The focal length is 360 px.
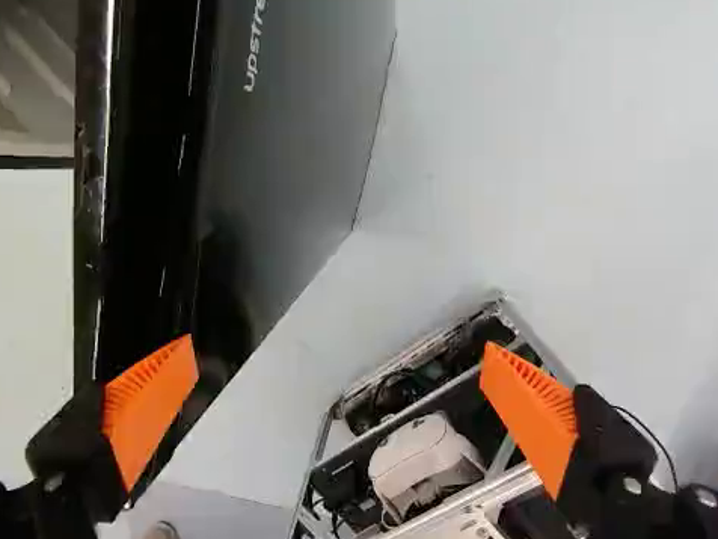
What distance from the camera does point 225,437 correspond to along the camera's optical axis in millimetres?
1130

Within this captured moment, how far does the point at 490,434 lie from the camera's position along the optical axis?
0.61 m

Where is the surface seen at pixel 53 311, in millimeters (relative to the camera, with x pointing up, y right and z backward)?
(-135, -974, -1097)

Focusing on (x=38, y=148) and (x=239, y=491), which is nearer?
(x=38, y=148)

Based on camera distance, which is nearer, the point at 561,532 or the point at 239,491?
the point at 561,532

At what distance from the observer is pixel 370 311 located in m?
0.97

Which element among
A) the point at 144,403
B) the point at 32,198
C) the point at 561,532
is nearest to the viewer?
the point at 144,403

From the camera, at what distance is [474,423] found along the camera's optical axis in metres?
0.63

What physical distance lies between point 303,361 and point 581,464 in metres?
0.97

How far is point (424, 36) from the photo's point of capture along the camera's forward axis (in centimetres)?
80.3

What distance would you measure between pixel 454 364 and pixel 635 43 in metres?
0.79

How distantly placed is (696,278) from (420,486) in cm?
81.3

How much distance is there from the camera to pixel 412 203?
892mm

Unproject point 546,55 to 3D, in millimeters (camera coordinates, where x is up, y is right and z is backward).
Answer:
(459, 401, -788)

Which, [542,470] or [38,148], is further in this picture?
[38,148]

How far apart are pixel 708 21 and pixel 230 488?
1.74 meters

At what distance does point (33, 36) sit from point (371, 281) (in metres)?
0.76

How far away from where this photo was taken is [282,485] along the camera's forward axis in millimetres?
1155

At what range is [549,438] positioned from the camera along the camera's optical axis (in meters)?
0.13

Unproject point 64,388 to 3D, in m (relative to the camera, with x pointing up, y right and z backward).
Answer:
(-0.405, -1.000, -1.167)

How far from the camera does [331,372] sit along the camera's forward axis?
40.58 inches

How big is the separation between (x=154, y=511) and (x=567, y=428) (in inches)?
63.76

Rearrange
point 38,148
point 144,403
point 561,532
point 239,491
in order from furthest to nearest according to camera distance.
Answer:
1. point 239,491
2. point 561,532
3. point 38,148
4. point 144,403
